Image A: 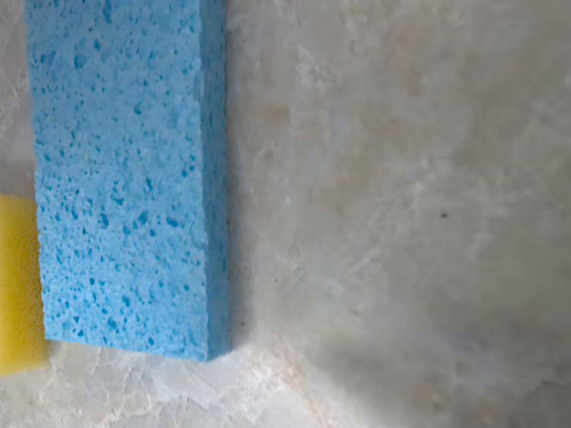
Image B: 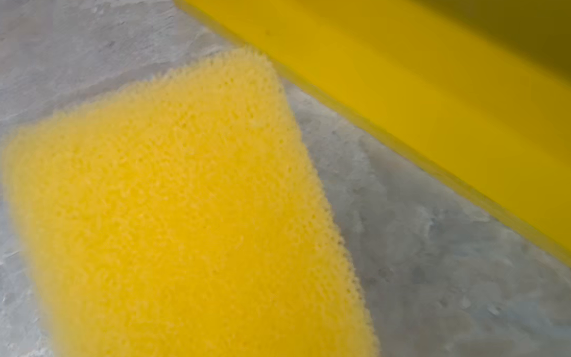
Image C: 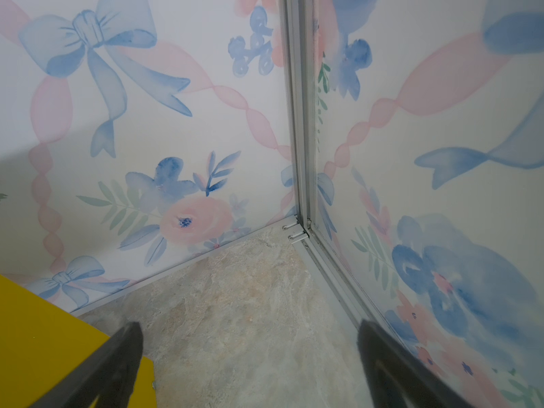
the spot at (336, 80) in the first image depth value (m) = 0.15
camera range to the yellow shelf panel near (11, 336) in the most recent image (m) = 0.16
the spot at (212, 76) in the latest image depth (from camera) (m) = 0.32
